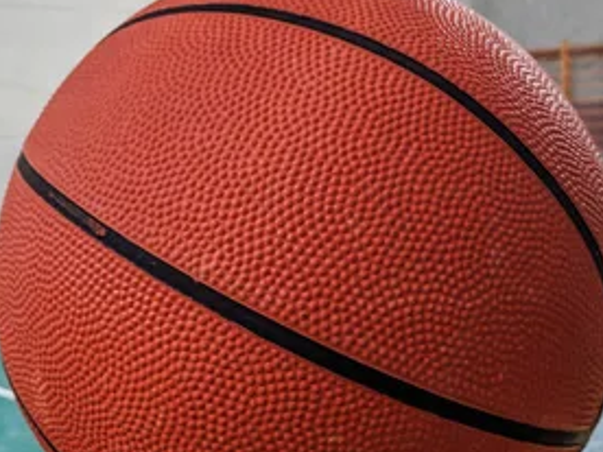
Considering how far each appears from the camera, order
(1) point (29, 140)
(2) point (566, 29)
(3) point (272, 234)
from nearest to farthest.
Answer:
(3) point (272, 234) < (1) point (29, 140) < (2) point (566, 29)

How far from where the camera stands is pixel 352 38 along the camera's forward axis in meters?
1.16

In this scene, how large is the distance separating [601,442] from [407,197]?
2490 mm

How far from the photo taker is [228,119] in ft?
3.57

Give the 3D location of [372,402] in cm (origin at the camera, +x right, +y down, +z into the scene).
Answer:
(7, 19, 104)

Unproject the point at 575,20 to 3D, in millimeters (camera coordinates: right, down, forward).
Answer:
(3556, -2680, 12777)

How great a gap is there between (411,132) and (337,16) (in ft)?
0.66

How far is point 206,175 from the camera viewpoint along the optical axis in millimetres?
1066

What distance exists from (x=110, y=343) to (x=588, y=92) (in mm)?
12679

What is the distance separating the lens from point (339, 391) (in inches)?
40.6

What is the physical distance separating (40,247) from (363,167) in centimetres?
42

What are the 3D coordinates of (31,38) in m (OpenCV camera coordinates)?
(-2.38, -1.66, 8.32)

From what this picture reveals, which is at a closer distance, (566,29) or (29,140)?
(29,140)

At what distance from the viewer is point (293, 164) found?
1.04 m

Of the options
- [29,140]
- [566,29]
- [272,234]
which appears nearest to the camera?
[272,234]

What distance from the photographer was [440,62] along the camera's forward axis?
3.92 ft

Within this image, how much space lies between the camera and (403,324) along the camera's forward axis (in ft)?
3.40

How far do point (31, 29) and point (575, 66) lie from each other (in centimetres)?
760

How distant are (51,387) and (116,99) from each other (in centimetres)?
36

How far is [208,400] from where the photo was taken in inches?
41.0

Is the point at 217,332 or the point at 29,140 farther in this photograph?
the point at 29,140

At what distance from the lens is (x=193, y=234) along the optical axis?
1.06 metres
